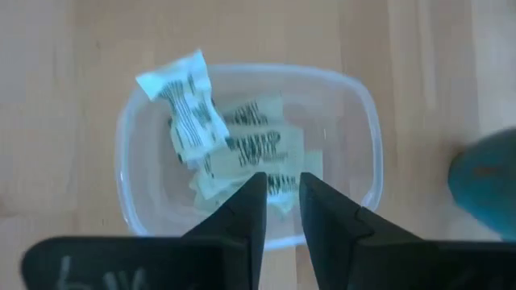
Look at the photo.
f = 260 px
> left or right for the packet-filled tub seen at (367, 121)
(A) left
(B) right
B
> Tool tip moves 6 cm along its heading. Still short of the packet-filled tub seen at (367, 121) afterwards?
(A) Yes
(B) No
A
